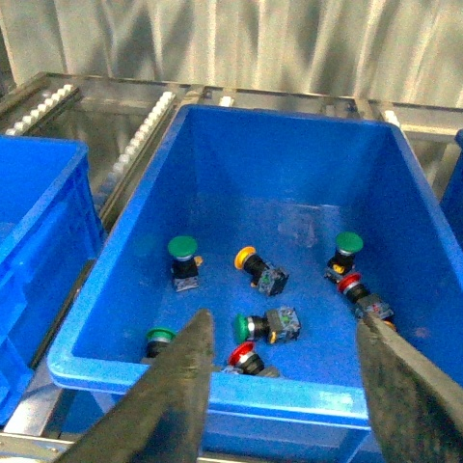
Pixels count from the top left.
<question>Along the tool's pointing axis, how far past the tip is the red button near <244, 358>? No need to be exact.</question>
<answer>23 cm or so.</answer>
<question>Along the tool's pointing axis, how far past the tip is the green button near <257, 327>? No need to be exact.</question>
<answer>27 cm or so.</answer>
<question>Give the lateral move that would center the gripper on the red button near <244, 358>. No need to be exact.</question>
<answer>Around 1 cm to the left.</answer>
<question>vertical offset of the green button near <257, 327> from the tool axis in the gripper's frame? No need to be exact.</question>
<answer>Move 26 cm down.</answer>
